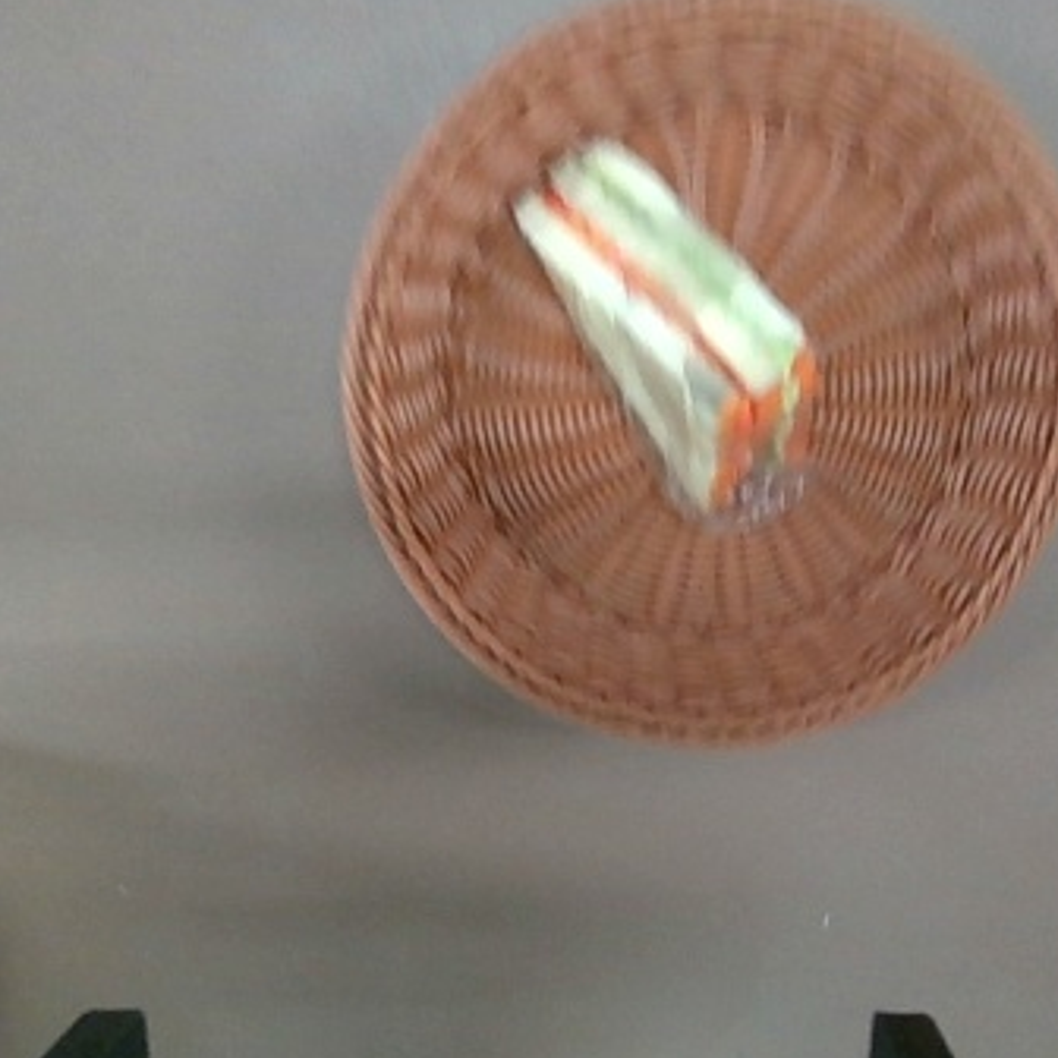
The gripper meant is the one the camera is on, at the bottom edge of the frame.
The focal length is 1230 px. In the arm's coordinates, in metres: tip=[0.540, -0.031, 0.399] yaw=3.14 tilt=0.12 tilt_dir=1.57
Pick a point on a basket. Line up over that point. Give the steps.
Basket: pixel (917, 565)
Spot straight below the gripper: (575, 511)
Error right in the picture ≈ 0.148 m
Error up in the picture ≈ -0.024 m
Picture right, in the arm's axes = (cos(yaw), sin(yaw)) = (cos(3.14), sin(3.14)) = (-1.000, 0.002)
Picture up, in the arm's axes = (-sin(yaw), cos(yaw)) = (-0.002, -1.000)
Move = error right · picture right + error up · picture up = 0.148 · (-1.000, 0.002) + (-0.024) · (-0.002, -1.000) = (-0.148, 0.024) m
Target = tip + move = (0.540, -0.031) + (-0.148, 0.024) = (0.392, -0.007) m
Length of the move = √((-0.148)² + 0.024²) = 0.150 m
Lined up to begin with (within 0.02 m)? 0.150 ≥ 0.02, so no
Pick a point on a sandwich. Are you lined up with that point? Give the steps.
Sandwich: pixel (665, 354)
Spot straight below the gripper: (575, 511)
Error right in the picture ≈ 0.034 m
Error up in the picture ≈ 0.072 m
Picture right, in the arm's axes = (cos(yaw), sin(yaw)) = (cos(3.14), sin(3.14)) = (-1.000, 0.002)
Picture up, in the arm's axes = (-sin(yaw), cos(yaw)) = (-0.002, -1.000)
Move = error right · picture right + error up · picture up = 0.034 · (-1.000, 0.002) + 0.072 · (-0.002, -1.000) = (-0.034, -0.072) m
Target = tip + move = (0.540, -0.031) + (-0.034, -0.072) = (0.506, -0.103) m
Length of the move = √((-0.034)² + (-0.072)²) = 0.080 m
Lined up (within 0.02 m)? 0.080 ≥ 0.02, so no
